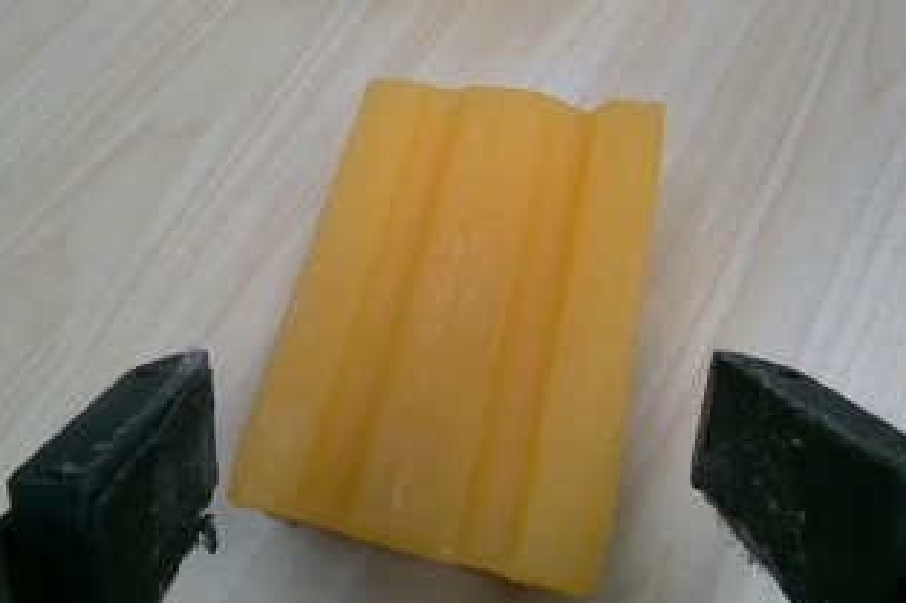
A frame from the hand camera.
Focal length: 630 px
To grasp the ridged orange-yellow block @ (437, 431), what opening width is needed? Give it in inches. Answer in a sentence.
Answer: The breadth of the ridged orange-yellow block @ (437, 431) is about 3in.
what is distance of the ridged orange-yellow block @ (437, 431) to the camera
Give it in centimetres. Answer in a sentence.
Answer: From where the picture was taken, the ridged orange-yellow block @ (437, 431) is about 12cm away.
